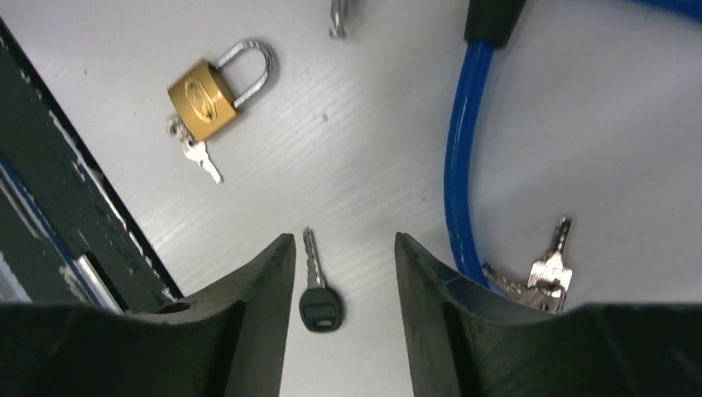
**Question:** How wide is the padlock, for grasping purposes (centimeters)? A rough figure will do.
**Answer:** 4

